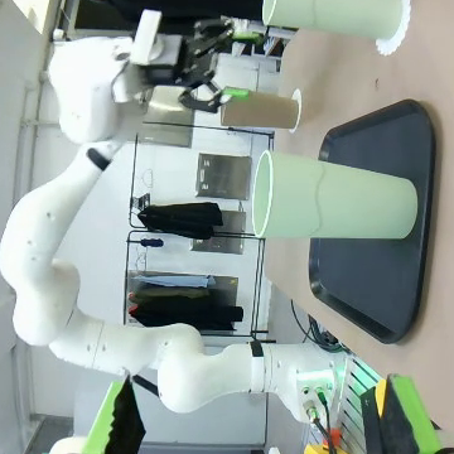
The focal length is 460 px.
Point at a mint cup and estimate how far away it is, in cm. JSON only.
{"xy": [303, 197], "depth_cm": 41.5}
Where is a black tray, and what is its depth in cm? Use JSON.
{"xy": [367, 279], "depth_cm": 55.9}
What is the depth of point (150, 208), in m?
4.00
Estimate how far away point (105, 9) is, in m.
4.18
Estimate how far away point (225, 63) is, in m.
4.23
